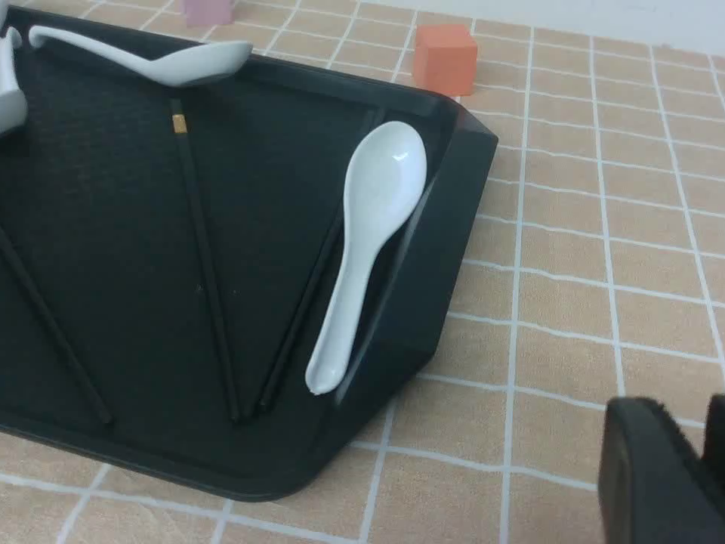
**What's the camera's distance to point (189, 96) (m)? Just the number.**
0.459

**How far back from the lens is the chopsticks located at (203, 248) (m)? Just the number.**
0.351

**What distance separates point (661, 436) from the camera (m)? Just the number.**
0.092

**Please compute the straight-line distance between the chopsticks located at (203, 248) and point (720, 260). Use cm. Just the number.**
27.6

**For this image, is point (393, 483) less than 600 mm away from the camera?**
yes

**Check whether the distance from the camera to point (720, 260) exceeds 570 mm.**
no

